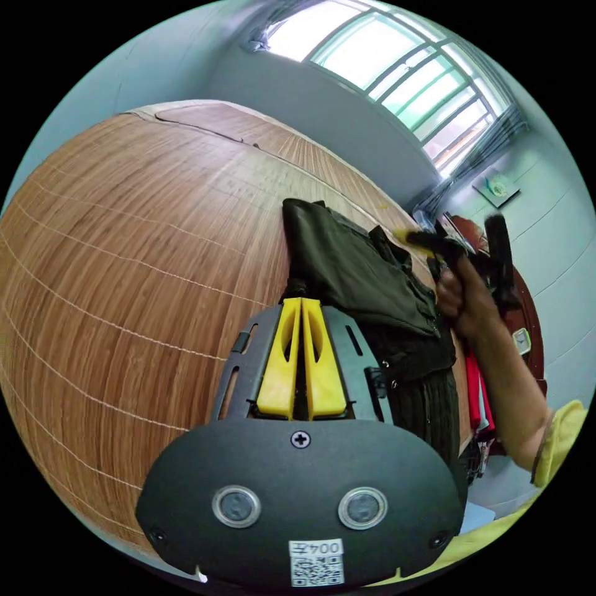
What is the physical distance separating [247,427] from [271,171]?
2.052ft

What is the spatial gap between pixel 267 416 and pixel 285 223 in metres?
0.38

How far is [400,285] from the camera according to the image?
0.49m

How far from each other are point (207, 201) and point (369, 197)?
1.05 meters

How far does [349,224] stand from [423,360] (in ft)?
1.50

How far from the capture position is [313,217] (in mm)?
357

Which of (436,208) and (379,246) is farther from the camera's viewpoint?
(436,208)

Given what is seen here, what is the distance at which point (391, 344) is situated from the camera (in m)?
0.34

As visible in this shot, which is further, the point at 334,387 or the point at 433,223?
the point at 433,223

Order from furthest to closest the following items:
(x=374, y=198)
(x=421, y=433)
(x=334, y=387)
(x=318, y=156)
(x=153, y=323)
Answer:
(x=374, y=198), (x=318, y=156), (x=421, y=433), (x=153, y=323), (x=334, y=387)

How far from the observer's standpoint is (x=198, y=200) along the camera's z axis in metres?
0.28

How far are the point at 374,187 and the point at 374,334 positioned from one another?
1.62m

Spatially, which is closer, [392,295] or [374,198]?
[392,295]

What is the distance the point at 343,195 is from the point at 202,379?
82.7 cm

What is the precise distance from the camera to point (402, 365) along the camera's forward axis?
327mm

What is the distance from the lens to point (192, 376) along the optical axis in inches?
6.69

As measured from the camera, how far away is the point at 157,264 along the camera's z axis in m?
0.20

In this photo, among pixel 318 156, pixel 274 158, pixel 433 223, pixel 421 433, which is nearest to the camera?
pixel 421 433

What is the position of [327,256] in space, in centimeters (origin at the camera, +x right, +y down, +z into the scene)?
(5.4, -9.0, 32.7)

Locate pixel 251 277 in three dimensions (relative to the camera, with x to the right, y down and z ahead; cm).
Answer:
(-7.6, -4.0, 27.0)

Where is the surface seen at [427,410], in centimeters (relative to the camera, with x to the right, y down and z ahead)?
(32.9, 27.5, 32.9)

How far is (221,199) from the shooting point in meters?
0.31

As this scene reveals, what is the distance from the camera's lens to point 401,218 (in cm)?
130.1
